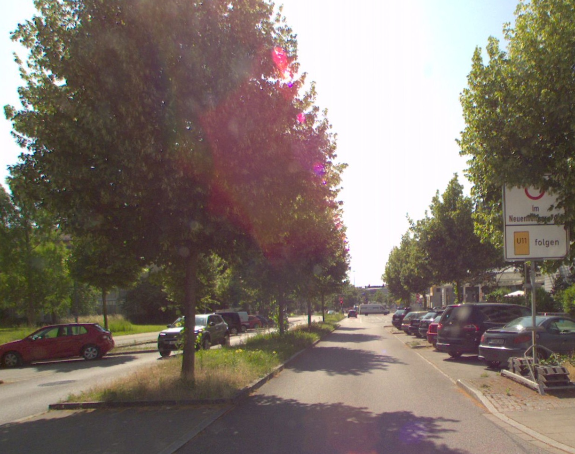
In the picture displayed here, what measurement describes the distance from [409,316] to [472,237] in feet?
31.0

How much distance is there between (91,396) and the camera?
792cm

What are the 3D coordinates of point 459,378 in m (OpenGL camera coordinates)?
(3.34, -2.87, -8.15)

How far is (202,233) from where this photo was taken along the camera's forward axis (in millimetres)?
9215

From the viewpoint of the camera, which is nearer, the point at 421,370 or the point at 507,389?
the point at 507,389

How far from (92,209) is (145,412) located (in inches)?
147

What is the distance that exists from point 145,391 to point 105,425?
5.78 ft

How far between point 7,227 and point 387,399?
44.4 metres

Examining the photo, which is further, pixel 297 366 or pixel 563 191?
pixel 297 366

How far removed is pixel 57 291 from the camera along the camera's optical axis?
46.4 m

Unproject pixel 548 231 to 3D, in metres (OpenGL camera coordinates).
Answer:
(4.90, -0.03, -7.98)

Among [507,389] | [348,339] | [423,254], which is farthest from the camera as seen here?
[348,339]

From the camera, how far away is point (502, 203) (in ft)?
27.0

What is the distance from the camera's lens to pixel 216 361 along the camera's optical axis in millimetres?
10021

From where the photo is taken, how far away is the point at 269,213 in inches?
368

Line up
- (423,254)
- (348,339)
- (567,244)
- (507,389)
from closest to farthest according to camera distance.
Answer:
(507,389) → (567,244) → (423,254) → (348,339)

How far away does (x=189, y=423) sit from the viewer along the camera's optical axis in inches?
231

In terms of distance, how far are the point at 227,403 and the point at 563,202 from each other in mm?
6679

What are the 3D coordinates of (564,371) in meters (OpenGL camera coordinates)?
(4.68, -2.34, -6.78)

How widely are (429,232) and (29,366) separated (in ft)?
52.0

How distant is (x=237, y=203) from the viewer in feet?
28.1

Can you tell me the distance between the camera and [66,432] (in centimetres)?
586
